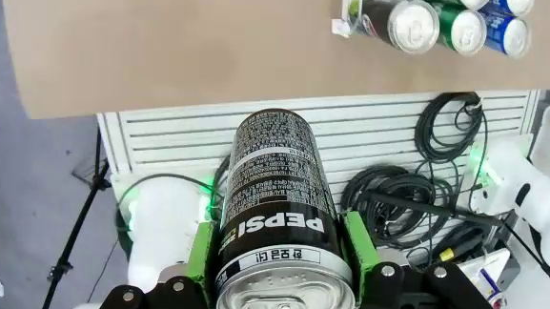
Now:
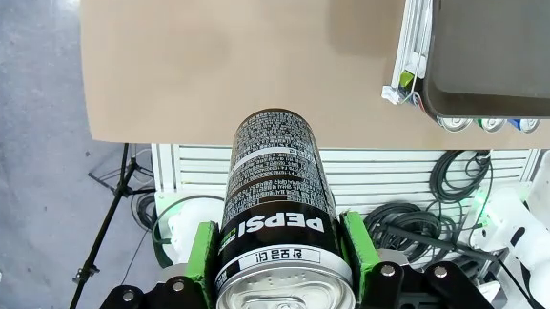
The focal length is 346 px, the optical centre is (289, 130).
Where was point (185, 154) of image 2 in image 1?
[136, 129]
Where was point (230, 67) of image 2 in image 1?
[151, 17]
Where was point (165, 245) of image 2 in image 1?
[129, 233]
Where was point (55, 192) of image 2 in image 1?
[42, 195]
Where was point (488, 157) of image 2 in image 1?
[479, 107]
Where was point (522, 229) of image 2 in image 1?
[527, 186]
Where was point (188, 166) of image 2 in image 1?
[141, 142]
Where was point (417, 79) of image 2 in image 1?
[367, 1]
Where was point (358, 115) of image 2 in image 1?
[308, 58]
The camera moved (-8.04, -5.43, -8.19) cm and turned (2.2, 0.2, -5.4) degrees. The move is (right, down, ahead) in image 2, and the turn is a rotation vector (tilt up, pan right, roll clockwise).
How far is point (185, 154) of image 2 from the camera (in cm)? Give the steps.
Match in image 1: (136, 129)
Lens distortion: too large to triangulate
Estimated depth ≈ 70.7 cm
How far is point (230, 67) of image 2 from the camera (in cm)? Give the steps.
Match in image 1: (151, 17)
Lens distortion: too large to triangulate
Estimated depth ≈ 49.7 cm
